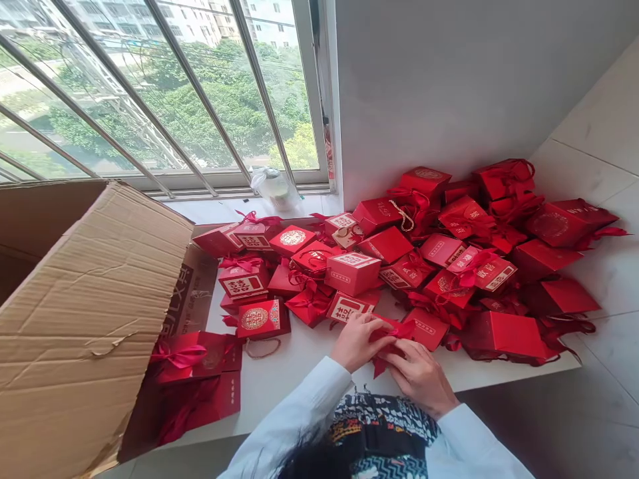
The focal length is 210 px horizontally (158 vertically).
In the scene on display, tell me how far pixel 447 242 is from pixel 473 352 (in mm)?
352

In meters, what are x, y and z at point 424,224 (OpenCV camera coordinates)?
(0.274, -0.054, 0.510)

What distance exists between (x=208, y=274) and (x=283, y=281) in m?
0.262

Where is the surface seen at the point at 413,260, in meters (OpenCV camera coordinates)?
(0.228, 0.067, 0.482)

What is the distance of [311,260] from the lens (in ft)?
1.729

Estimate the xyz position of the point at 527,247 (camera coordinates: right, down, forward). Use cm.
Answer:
(46.3, 2.3, 39.0)

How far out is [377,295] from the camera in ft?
1.645

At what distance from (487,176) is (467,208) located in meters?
0.111

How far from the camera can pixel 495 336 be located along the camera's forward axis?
344mm

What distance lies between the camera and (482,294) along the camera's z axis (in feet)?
1.614

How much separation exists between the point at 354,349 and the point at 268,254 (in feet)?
1.495

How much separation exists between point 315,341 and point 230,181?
0.705 metres

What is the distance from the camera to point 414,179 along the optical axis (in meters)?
0.452

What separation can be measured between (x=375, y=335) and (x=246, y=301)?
370 millimetres

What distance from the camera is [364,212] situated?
0.510 meters

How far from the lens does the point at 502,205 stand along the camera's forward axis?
1.380 feet

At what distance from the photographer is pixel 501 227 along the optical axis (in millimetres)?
424

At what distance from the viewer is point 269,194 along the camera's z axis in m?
0.632
